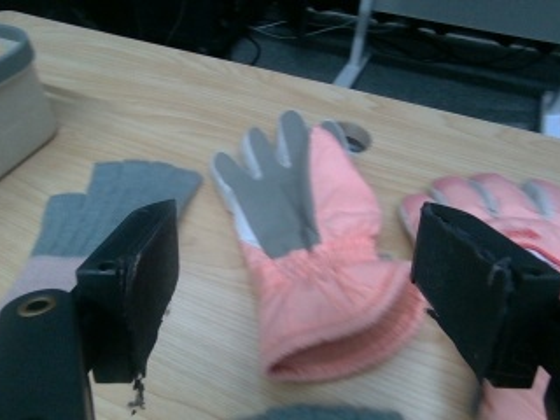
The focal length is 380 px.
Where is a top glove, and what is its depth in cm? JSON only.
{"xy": [340, 300], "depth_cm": 19.6}
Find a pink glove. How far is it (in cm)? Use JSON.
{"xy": [531, 210], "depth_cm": 23.9}
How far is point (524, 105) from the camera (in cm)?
141.1
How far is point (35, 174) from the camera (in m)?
0.325
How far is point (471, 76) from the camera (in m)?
1.546
